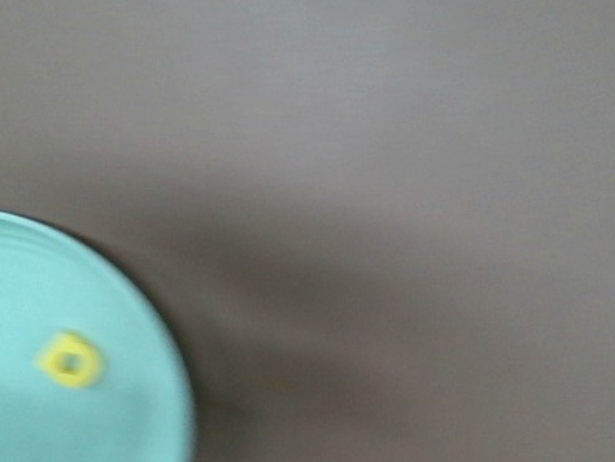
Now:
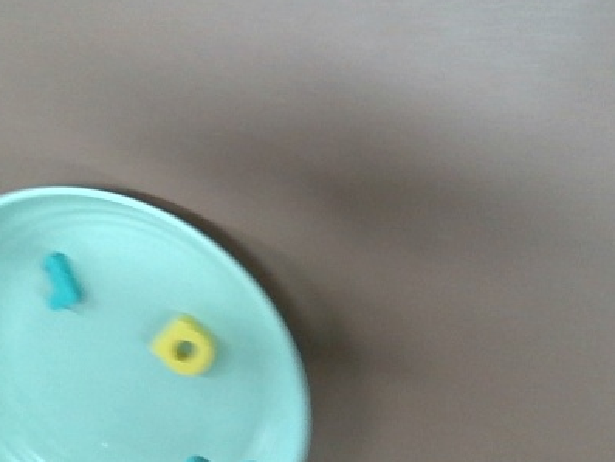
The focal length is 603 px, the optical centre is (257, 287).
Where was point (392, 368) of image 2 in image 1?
[263, 371]
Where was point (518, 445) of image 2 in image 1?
[376, 436]
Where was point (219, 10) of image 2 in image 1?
[100, 55]
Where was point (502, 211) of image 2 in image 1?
[346, 226]
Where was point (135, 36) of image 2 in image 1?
[24, 75]
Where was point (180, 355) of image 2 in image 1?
[65, 369]
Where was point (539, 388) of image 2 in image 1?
[389, 381]
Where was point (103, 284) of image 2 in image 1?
out of view
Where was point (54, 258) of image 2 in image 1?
out of view
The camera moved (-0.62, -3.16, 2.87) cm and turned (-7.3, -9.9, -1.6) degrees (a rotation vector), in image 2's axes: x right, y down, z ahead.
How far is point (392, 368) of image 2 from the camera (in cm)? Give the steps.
Same point in image 1: (263, 371)
Lens distortion: small
Corrected for the turn = (263, 371) rotated by (7.3, 9.9, 1.6) degrees = (367, 296)
Parallax in y = 296 - 368 = -72 px
Pixels from centre = 296 - 287 = 9 px
Depth = (focal length * move down - pixels from centre * move ahead) / parallax = (603 * (-3.16) - 9 * 2.87) / (-72) = (-1905.48 - 25.83) / (-72) = -1931.31 / (-72) = 26.8 cm
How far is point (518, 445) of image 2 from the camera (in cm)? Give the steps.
Same point in image 1: (376, 436)
Lens distortion: small
Corrected for the turn = (376, 436) rotated by (7.3, 9.9, 1.6) degrees = (482, 367)
Parallax in y = 367 - 445 = -78 px
Pixels from centre = 367 - 287 = 80 px
Depth = (focal length * move down - pixels from centre * move ahead) / parallax = (603 * (-3.16) - 80 * 2.87) / (-78) = (-1905.48 - 229.6) / (-78) = -2135.08 / (-78) = 27.4 cm
